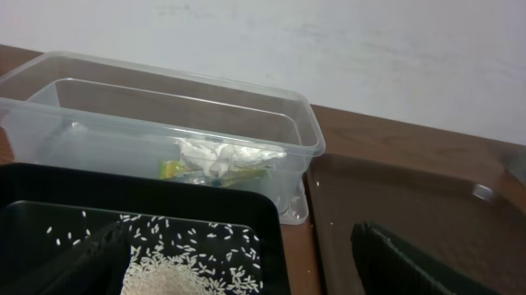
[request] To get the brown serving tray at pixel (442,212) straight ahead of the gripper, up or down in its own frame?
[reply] down
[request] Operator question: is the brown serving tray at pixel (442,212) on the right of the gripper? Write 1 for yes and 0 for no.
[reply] 1
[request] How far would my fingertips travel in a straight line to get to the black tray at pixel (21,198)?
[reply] 28.9 cm
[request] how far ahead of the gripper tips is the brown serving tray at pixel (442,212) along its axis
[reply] 23.0 cm
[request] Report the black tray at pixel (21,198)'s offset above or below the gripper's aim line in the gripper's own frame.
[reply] 11.2 cm down
